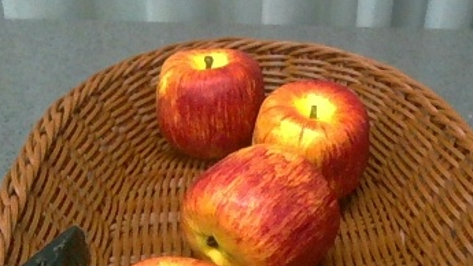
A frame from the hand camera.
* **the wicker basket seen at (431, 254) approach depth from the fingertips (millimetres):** 130
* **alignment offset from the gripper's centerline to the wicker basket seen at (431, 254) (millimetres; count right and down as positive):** (80, 132)
